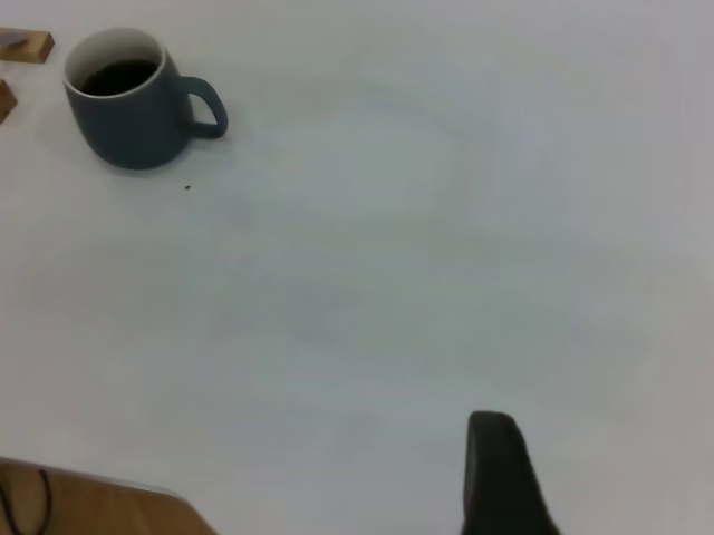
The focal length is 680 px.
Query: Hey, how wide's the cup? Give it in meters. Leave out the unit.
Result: 0.095
